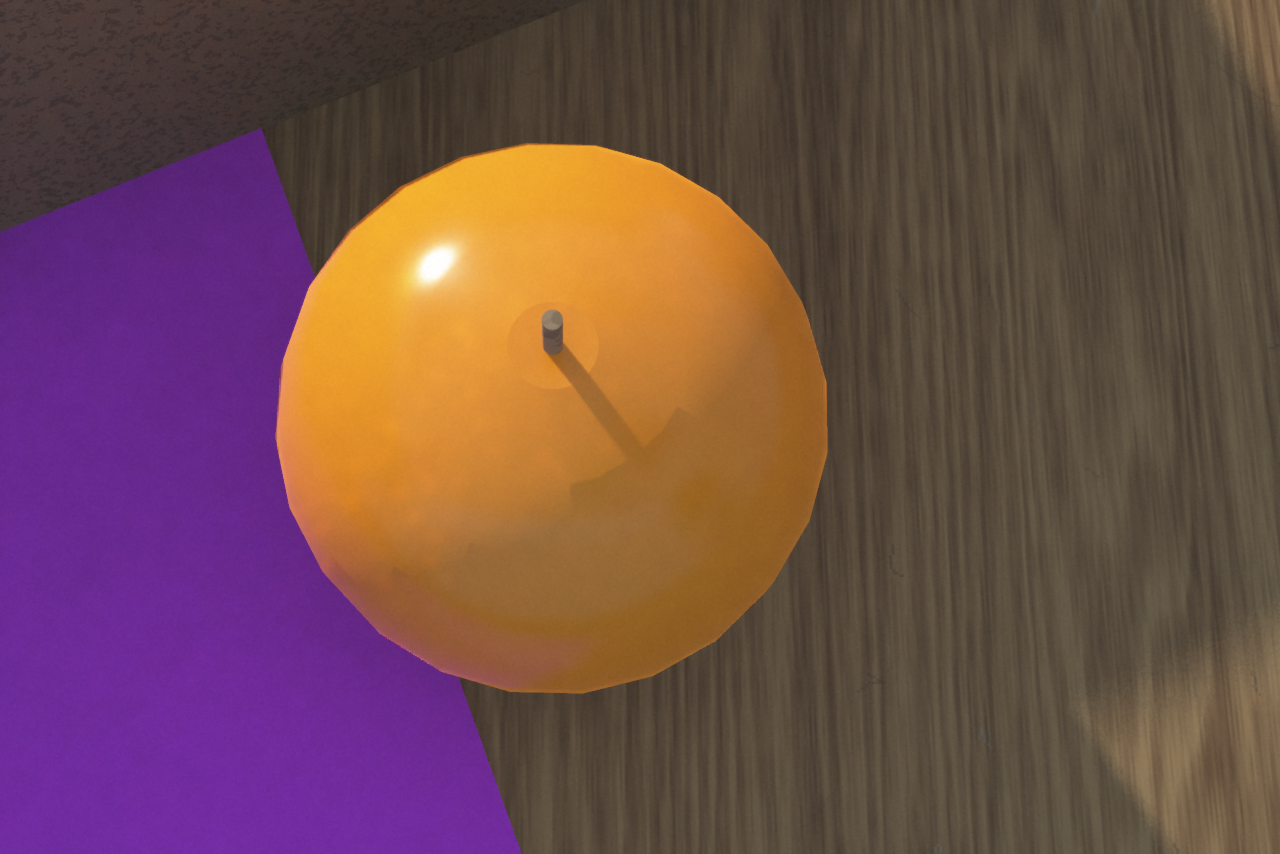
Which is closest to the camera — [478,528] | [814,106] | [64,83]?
[478,528]

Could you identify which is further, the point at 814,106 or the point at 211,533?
the point at 814,106

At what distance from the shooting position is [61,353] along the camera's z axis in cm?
27.1

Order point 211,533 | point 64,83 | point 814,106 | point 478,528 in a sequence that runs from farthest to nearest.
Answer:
point 814,106 → point 211,533 → point 64,83 → point 478,528

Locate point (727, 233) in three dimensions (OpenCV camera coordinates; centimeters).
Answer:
(1.2, -2.6, 21.7)

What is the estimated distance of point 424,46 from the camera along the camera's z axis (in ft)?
0.921

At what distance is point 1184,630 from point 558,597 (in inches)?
4.71

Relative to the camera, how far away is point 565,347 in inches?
7.86

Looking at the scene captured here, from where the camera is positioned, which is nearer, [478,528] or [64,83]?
[478,528]

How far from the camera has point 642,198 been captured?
0.212m

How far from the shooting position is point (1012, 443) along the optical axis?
0.275m

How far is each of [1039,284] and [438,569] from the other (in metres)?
0.130

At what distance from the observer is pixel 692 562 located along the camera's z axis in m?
0.206

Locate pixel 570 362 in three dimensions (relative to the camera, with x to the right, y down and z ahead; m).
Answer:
(-0.008, -0.008, 0.199)

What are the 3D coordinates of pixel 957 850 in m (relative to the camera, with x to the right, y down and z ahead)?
(0.050, 0.067, 0.258)

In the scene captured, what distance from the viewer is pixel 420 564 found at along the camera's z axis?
8.04 inches

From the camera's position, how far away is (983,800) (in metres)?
0.260

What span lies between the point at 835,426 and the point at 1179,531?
60mm

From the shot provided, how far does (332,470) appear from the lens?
20.7 cm

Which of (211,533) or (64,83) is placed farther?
(211,533)

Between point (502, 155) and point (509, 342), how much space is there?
0.033 m

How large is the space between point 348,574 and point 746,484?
0.054 m

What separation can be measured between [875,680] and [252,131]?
14.1 cm
